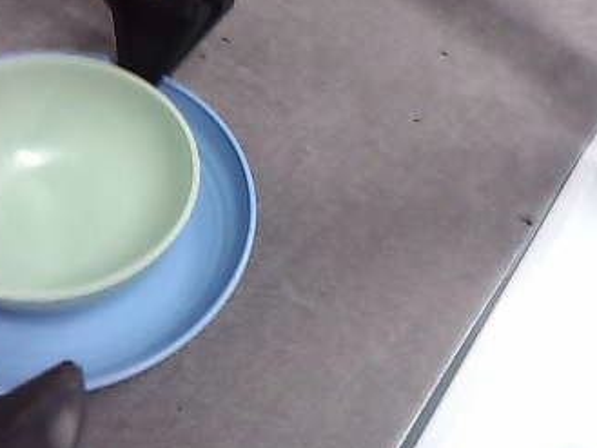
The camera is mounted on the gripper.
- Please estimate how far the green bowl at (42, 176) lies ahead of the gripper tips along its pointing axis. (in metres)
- about 0.324 metres
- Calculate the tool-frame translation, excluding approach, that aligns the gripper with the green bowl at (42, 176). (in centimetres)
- left by 19.5 centimetres; down by 8.6 centimetres
